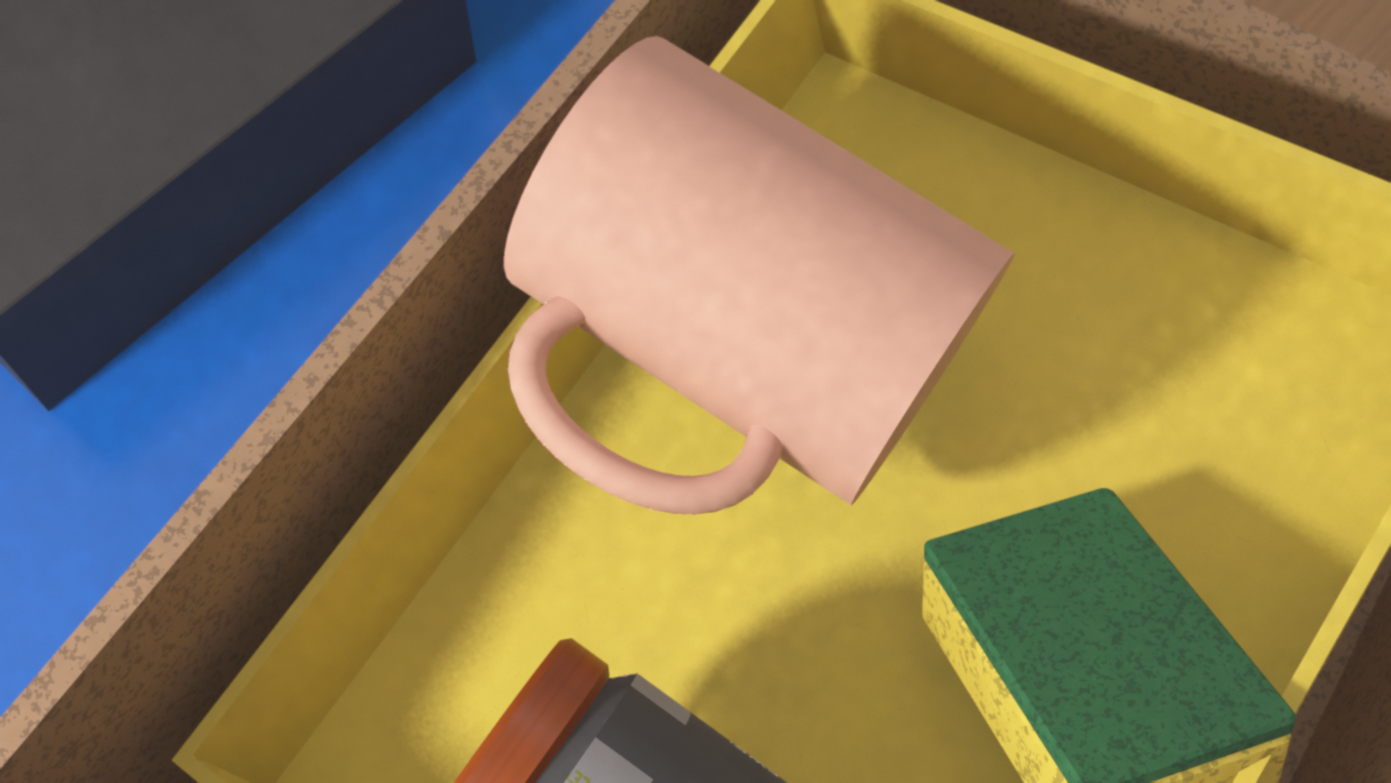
Figure out whether the spot at (842, 59) or the spot at (1107, 726) is nearer the camera.
[A] the spot at (1107, 726) [B] the spot at (842, 59)
A
I need to know which of the spot at (1147, 747) and the spot at (386, 387) is farther from the camera.
[A] the spot at (386, 387) [B] the spot at (1147, 747)
A
quick check: the spot at (431, 494) or the mug at (736, 280) closer to cam?
[A] the mug at (736, 280) [B] the spot at (431, 494)
A
Is the camera more than 29in away from the spot at (34, 699)?
[A] No [B] Yes
A
Report the depth value at the spot at (683, 145).
[A] 9.4in [B] 15.5in [C] 25.5in
B
How far is the mug at (736, 280) located from the spot at (1107, 726)?
[A] 2.6in [B] 1.3in [C] 5.4in [D] 0.6in
C
